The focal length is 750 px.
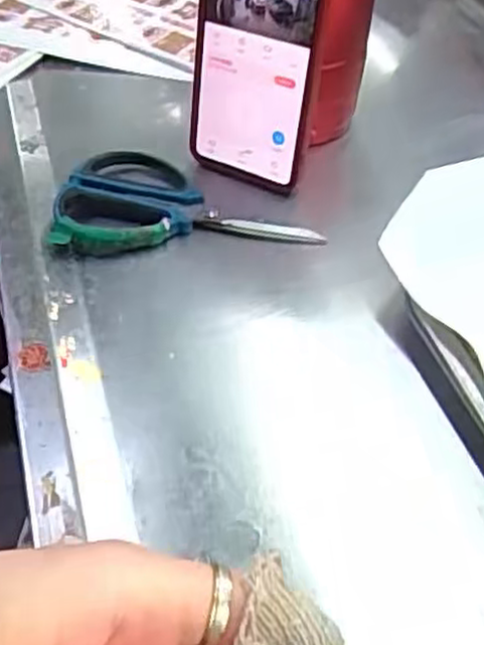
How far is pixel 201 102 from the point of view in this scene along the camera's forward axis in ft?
1.590

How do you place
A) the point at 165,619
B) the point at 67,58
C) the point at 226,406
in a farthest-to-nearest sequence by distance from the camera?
the point at 67,58
the point at 226,406
the point at 165,619

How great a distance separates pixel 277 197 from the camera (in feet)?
1.582

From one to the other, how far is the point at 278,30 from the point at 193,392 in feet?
0.712

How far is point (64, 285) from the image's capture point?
436 millimetres

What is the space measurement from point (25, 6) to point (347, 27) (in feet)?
1.142

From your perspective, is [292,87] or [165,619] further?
[292,87]

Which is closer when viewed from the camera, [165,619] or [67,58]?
[165,619]

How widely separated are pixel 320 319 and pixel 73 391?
0.448ft

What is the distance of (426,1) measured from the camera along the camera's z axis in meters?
0.720

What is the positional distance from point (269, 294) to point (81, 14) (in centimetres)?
36.8

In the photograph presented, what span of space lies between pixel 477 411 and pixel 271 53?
237 mm

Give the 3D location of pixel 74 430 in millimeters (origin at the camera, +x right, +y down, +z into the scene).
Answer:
(-81, 52, 366)

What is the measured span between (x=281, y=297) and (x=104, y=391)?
11.2 centimetres

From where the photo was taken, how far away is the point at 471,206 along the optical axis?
1.385 feet

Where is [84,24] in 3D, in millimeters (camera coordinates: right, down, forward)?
(-135, -254, 625)

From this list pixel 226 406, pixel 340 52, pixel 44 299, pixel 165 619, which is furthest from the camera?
pixel 340 52

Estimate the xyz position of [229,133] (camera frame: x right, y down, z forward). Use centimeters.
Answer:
(-0.8, -12.3, 48.4)

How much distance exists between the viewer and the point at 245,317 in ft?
1.361

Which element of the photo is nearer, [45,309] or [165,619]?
[165,619]

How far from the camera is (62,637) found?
16.9 centimetres

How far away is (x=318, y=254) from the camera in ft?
1.487

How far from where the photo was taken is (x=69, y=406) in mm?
374
